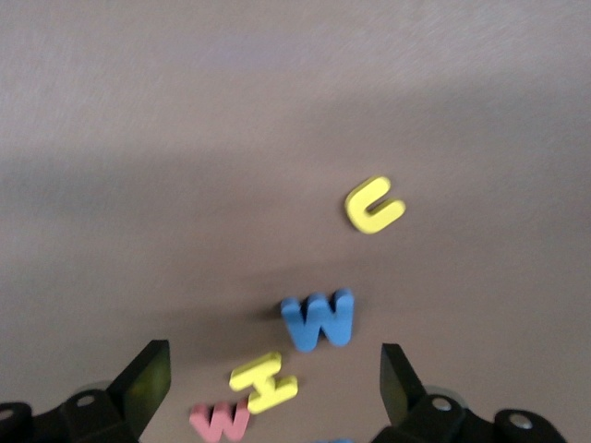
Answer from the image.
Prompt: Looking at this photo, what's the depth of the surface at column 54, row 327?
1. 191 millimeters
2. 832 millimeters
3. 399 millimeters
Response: 1

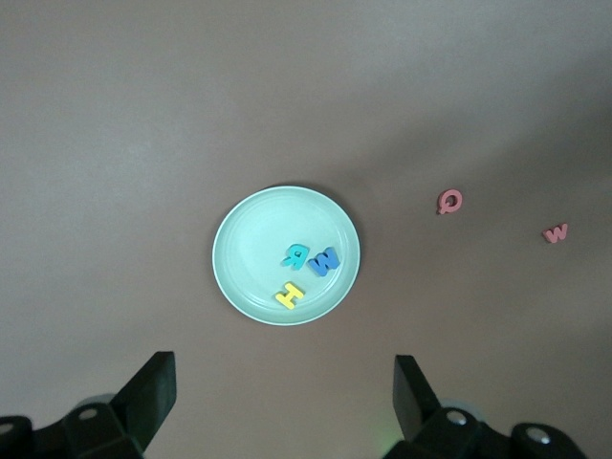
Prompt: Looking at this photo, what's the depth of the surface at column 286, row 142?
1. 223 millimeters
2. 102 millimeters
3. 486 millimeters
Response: 3

